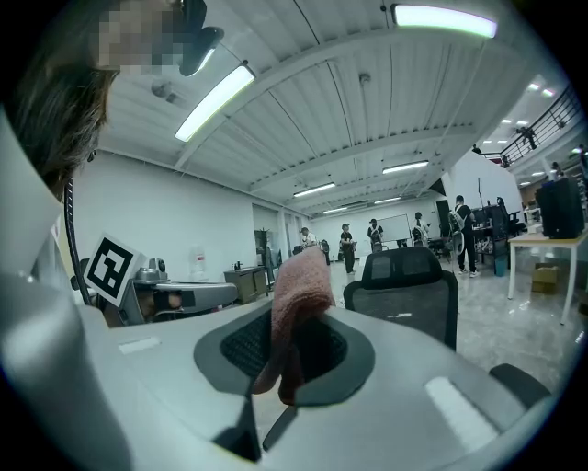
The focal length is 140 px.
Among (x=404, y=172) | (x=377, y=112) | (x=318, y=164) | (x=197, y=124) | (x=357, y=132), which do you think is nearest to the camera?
(x=197, y=124)

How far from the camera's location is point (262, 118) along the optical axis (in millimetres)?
1662

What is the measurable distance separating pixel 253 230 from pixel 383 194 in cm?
475.3

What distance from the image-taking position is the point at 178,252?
208.6 cm

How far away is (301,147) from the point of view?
96.17 inches

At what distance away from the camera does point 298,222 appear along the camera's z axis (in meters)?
5.530

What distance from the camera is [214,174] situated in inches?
109.25

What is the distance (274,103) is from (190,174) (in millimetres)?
2049

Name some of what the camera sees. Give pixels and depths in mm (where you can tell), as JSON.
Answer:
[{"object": "cloth", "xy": [299, 295]}, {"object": "chair", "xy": [408, 285], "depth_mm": 482}]

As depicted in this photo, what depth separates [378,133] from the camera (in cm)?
203.2

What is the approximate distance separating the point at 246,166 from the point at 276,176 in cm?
75.7

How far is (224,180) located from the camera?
118.52 inches

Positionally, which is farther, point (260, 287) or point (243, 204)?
point (243, 204)

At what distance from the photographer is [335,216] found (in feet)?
18.424

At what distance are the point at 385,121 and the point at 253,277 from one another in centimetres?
397.6

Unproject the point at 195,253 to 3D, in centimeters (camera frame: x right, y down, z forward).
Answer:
(-174.2, 40.6, 223.1)

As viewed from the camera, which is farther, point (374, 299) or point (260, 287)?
point (260, 287)

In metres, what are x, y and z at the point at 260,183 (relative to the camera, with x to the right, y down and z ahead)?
(-0.799, -1.267, 3.528)
